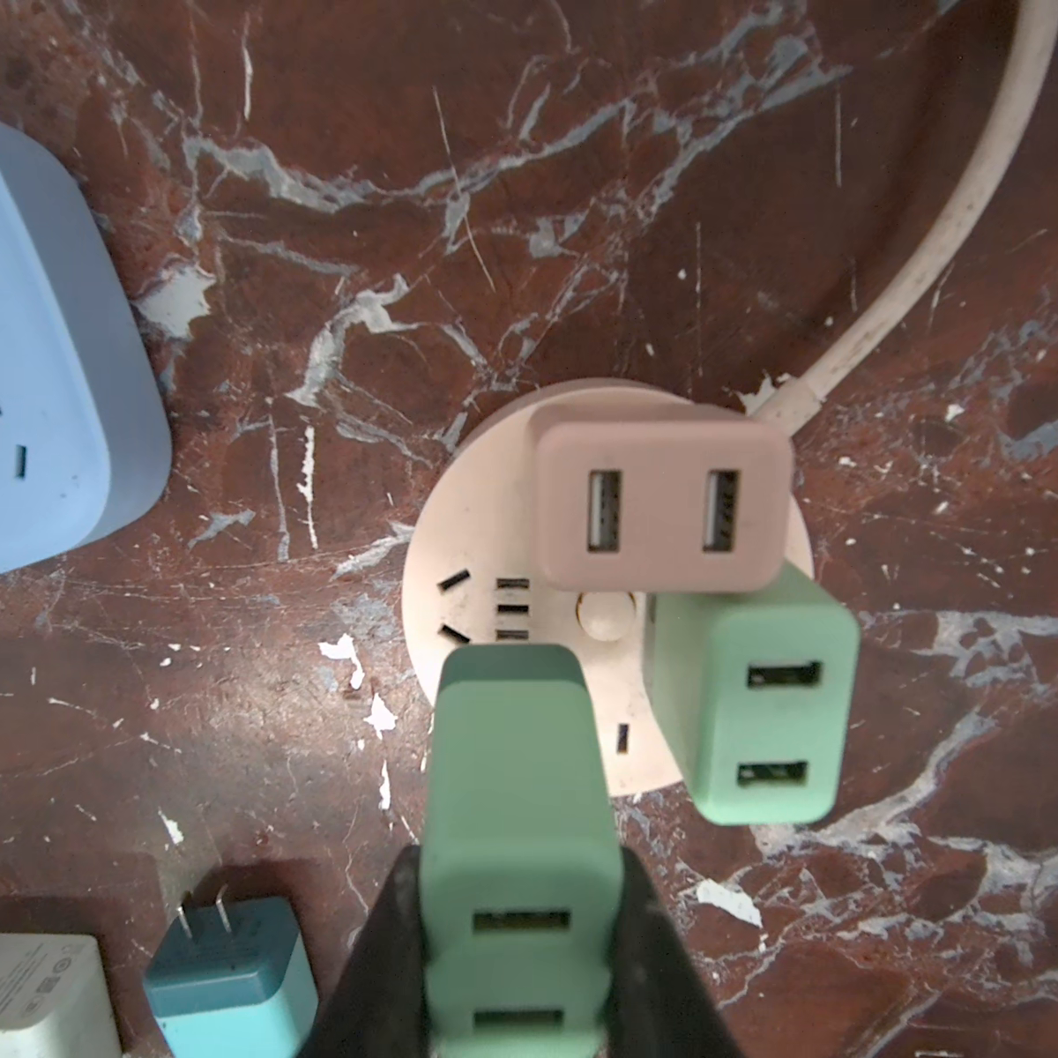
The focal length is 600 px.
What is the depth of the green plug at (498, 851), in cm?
7.6
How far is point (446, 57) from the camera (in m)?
0.142
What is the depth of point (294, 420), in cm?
16.4
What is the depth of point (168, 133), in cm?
14.6
